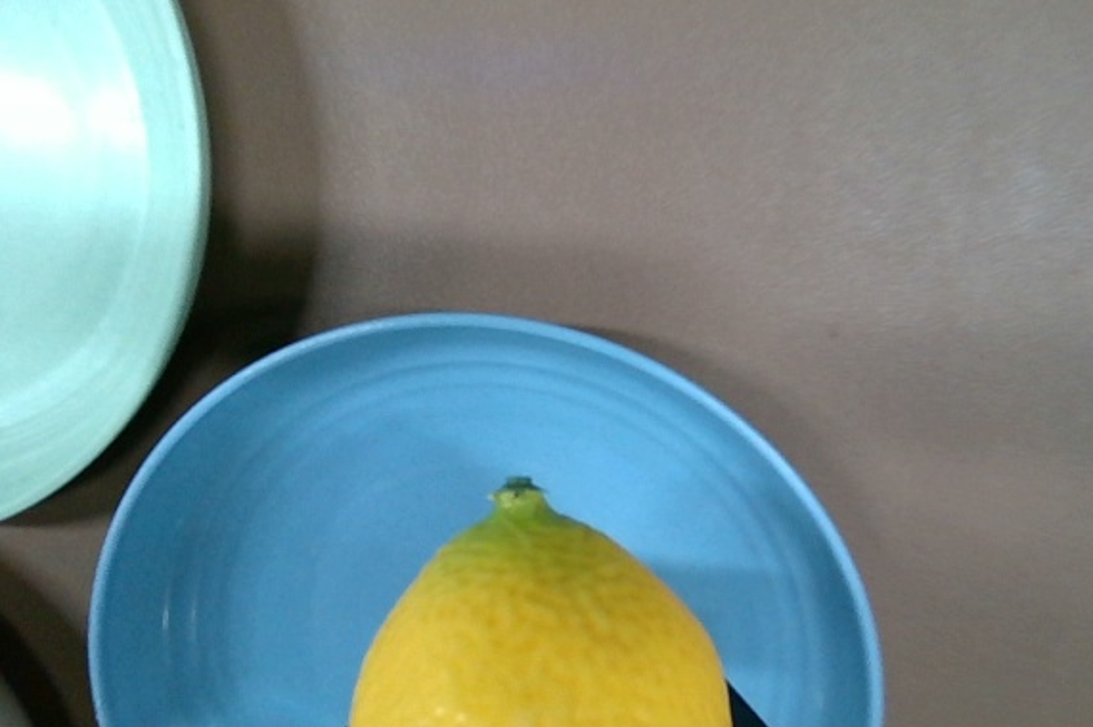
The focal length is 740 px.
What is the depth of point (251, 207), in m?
0.18
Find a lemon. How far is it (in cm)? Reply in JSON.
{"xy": [542, 714], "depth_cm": 9.0}
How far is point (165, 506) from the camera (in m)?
0.17
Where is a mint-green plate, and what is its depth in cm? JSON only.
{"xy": [104, 140], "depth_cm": 17.2}
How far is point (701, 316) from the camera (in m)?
0.18
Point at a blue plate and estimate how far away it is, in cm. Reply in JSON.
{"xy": [295, 500], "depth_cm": 18.7}
